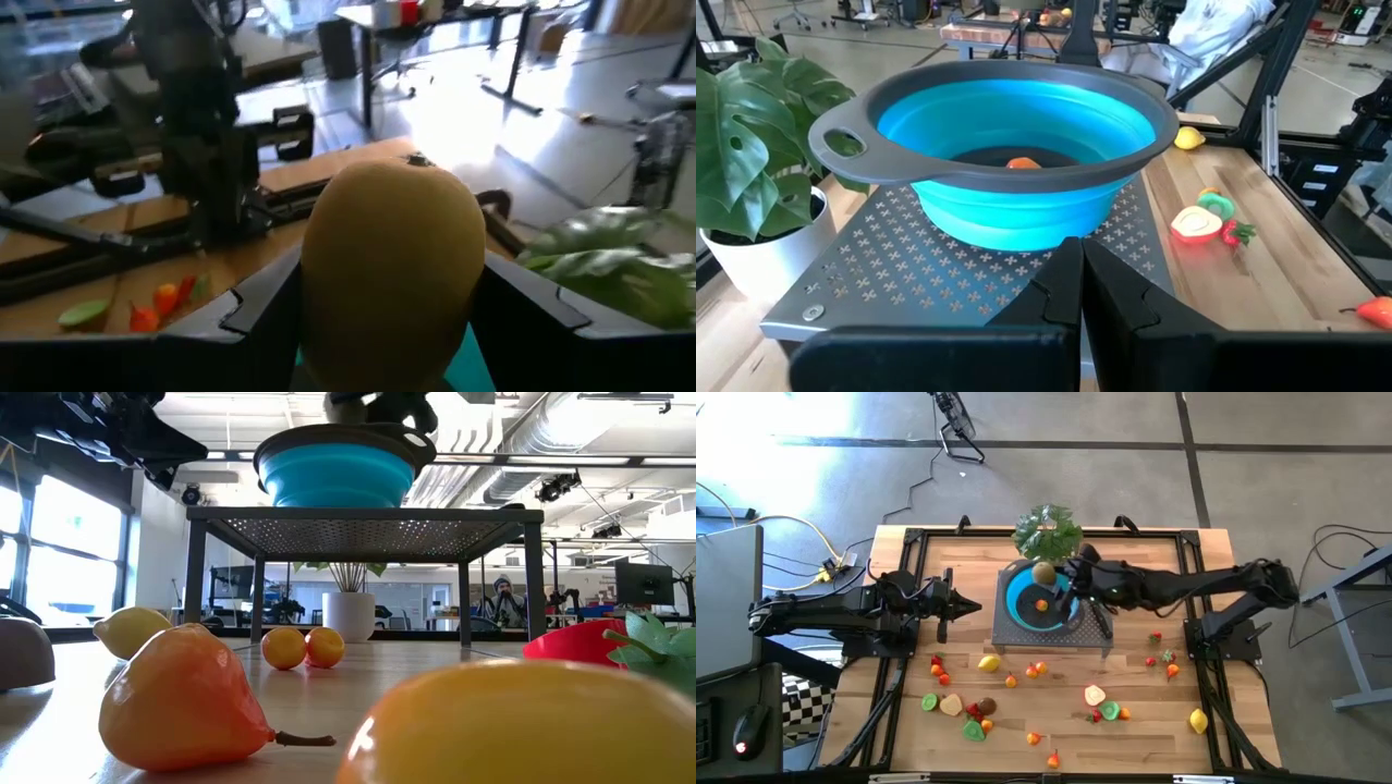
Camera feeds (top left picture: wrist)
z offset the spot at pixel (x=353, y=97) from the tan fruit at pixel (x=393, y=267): 3.13 m.
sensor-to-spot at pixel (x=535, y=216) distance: 1.85 m.
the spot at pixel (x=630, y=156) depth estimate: 2.24 m.
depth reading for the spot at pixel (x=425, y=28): 2.13 m.
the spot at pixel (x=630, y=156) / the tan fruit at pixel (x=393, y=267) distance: 2.80 m.
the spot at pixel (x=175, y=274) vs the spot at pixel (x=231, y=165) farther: The spot at pixel (x=175, y=274).
